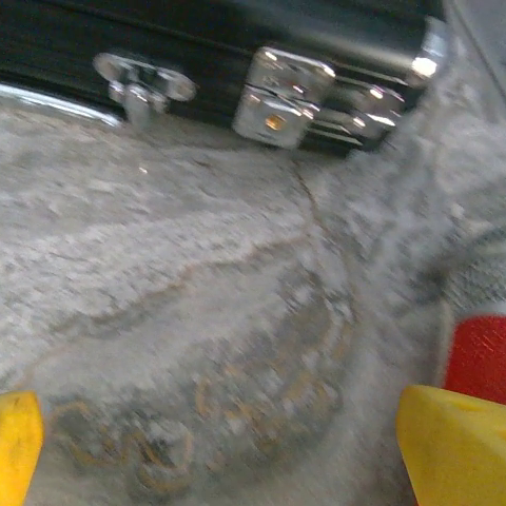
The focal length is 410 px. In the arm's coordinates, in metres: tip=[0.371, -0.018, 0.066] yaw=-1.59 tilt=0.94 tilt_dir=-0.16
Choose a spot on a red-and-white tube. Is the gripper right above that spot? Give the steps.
Red-and-white tube: at (499, 337)
Spot straight below the gripper: (193, 428)
Gap right in the image: about 0.094 m
Gap up in the image: about 0.024 m
Image right, in the arm's axes = (cos(yaw), sin(yaw)) = (cos(-1.59), sin(-1.59)) = (-0.019, -1.000)
Image up, in the arm's axes = (-sin(yaw), cos(yaw)) = (1.000, -0.019)
Move = gap right * image right + gap up * image up = 0.094 * (-0.019, -1.000) + 0.024 * (1.000, -0.019) = (0.022, -0.094) m
New position = tip + move = (0.371, -0.018) + (0.022, -0.094) = (0.393, -0.112) m
Length of the move = sqrt(0.022^2 + (-0.094)^2) = 0.097 m
Lined up (within 0.02 m)? 0.097 >= 0.02, so no
